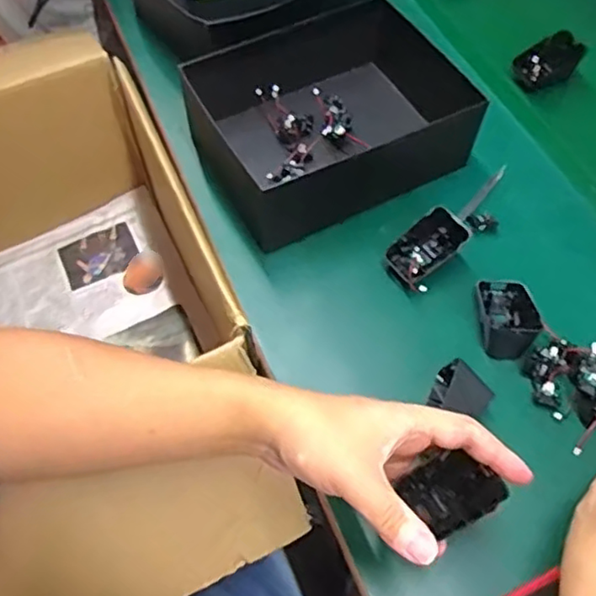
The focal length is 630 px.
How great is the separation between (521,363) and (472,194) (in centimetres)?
18.0

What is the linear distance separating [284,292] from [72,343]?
21.8 cm

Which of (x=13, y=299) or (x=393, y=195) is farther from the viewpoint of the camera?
(x=13, y=299)

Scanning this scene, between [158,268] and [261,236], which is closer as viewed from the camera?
[261,236]

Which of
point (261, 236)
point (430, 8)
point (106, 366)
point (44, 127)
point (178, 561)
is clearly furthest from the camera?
point (430, 8)

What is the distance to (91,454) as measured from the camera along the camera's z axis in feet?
1.266

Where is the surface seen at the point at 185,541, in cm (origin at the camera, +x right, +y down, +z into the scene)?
(-8.7, 18.7, 48.4)

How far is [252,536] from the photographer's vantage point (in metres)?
0.508

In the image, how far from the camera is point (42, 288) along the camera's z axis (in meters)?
0.734

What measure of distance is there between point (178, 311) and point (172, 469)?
291 millimetres

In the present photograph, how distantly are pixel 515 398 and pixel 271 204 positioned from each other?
0.255 metres

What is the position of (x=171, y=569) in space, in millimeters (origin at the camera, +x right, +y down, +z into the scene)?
(-98, 208, 483)

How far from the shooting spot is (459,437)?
0.406 meters

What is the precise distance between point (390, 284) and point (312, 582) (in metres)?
0.350

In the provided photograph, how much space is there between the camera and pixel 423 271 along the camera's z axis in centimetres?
57.5

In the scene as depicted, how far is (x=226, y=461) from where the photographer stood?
485mm

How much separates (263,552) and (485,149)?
443 millimetres

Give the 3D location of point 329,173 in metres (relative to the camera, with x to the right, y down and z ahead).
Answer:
(0.026, -0.106, 0.539)

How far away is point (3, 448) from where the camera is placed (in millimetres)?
370

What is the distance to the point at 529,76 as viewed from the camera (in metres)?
0.694

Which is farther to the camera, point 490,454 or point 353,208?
point 353,208

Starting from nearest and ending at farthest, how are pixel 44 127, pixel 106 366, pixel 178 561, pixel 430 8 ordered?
pixel 106 366
pixel 178 561
pixel 44 127
pixel 430 8

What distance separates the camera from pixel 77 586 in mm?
459
